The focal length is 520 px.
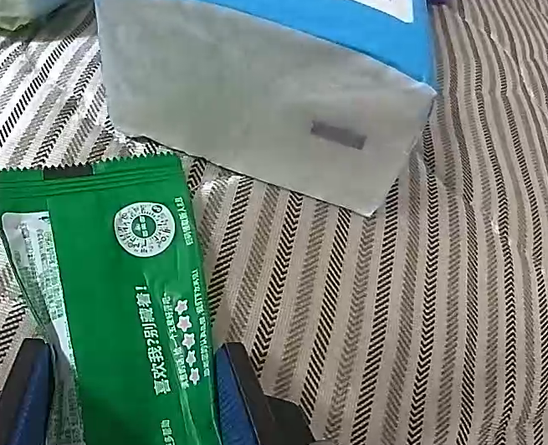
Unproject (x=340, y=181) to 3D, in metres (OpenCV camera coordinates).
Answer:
(0.020, -0.012, 0.152)

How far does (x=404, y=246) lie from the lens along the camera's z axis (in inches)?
6.40

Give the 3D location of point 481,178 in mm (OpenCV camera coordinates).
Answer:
(83, -17, 192)

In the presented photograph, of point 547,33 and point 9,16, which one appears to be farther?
point 547,33

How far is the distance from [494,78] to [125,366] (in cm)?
22.0

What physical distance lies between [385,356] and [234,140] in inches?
2.96

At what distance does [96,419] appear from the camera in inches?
4.13

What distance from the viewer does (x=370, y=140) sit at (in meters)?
0.136

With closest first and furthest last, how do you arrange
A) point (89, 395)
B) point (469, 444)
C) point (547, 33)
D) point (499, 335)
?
point (89, 395)
point (469, 444)
point (499, 335)
point (547, 33)

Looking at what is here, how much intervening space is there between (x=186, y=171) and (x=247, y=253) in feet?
0.107

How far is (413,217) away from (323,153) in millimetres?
46

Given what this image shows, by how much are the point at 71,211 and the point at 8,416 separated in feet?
0.202

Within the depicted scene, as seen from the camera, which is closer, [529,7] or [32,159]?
[32,159]

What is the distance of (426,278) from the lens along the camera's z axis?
0.159 meters

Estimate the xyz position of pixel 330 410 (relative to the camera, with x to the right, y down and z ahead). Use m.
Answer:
(0.017, 0.048, 0.129)

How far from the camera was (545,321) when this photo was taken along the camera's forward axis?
0.535 ft

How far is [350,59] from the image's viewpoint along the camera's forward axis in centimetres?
11.8

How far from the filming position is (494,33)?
0.881 ft

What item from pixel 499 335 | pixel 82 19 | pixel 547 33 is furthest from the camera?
pixel 547 33

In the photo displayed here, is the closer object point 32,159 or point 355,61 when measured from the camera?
point 355,61

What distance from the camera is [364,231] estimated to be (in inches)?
6.36

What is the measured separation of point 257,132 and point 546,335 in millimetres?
121

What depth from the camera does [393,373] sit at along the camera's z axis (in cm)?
13.9
